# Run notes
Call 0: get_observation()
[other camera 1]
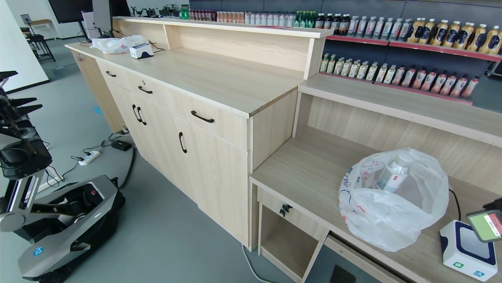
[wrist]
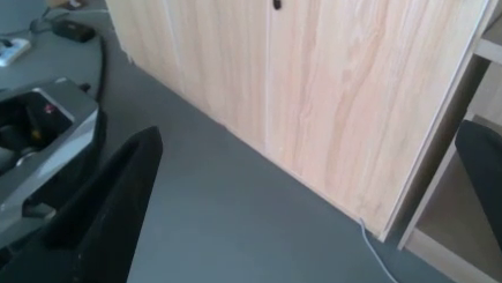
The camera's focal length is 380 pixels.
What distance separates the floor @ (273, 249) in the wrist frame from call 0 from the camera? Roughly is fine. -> 1.00 meters
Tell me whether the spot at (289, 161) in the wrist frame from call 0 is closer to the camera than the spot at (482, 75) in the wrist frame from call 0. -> nope
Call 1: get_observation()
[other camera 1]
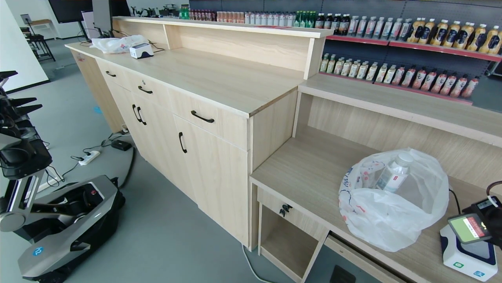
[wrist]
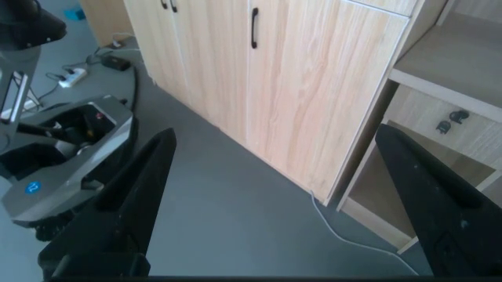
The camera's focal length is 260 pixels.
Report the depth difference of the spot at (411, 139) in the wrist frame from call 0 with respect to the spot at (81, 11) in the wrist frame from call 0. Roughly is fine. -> -0.90 meters
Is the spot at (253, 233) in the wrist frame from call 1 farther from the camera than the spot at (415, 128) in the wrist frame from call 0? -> yep
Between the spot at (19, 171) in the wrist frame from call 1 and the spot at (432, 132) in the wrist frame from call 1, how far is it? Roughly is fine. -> 1.36 meters
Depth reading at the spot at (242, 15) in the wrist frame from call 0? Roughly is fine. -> 0.88 meters
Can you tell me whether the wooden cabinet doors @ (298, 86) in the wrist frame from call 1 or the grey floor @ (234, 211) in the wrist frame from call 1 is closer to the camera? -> the wooden cabinet doors
